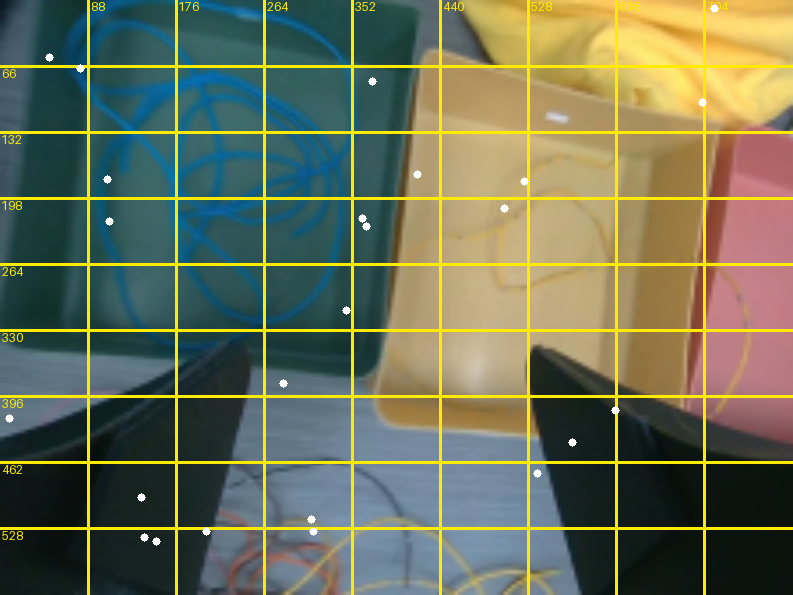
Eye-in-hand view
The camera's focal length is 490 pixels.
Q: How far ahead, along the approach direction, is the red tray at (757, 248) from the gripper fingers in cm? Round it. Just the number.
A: 17
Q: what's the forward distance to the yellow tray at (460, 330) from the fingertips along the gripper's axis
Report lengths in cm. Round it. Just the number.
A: 11
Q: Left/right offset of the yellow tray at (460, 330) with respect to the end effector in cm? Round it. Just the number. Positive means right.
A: 4
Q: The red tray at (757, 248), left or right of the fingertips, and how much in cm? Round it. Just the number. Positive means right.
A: 27
